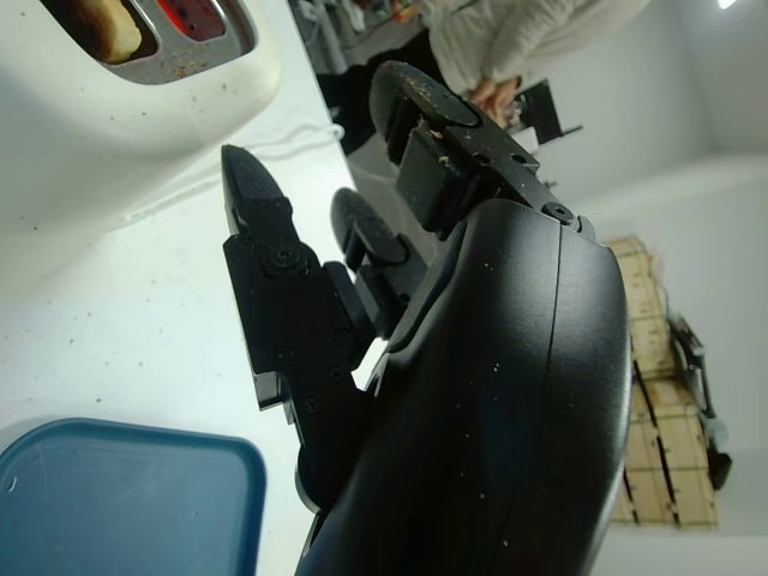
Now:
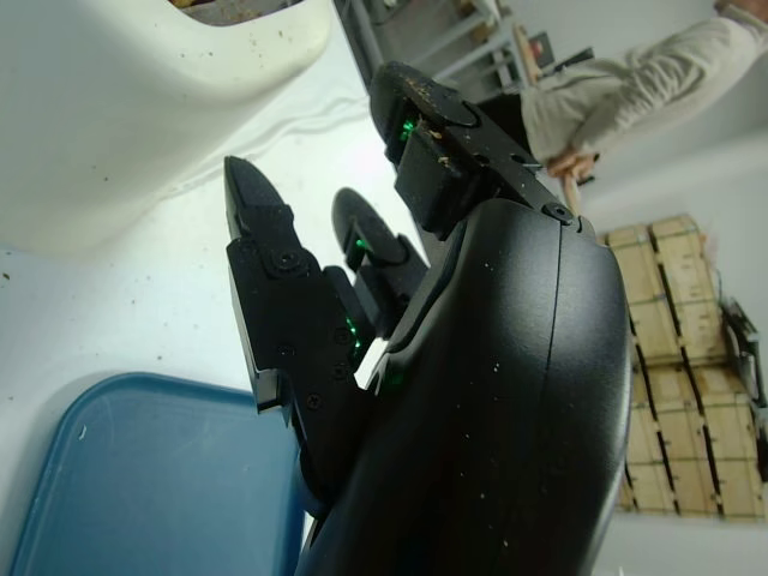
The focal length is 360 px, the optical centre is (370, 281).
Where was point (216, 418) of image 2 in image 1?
[161, 461]
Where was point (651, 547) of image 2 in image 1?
[613, 558]
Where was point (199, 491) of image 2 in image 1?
[141, 541]
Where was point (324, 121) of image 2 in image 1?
[286, 148]
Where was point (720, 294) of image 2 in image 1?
[667, 311]
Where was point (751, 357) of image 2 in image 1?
[698, 369]
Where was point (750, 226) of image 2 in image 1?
[693, 247]
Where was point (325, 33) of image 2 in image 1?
[276, 80]
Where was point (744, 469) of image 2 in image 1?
[696, 478]
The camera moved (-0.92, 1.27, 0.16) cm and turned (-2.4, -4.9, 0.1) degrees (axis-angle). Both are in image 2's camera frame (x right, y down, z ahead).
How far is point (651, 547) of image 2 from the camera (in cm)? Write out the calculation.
In image 1: (613, 558)
Lens distortion: too large to triangulate
Estimated depth ≈ 228.8 cm
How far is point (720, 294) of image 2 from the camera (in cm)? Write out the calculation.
In image 1: (667, 311)
Lens distortion: small
Corrected for the turn = (667, 311) rotated by (2.4, 4.9, -0.1) degrees = (722, 297)
Parallax in y = 297 − 294 = 3 px, too small to triangulate
Estimated depth ≈ 187.0 cm
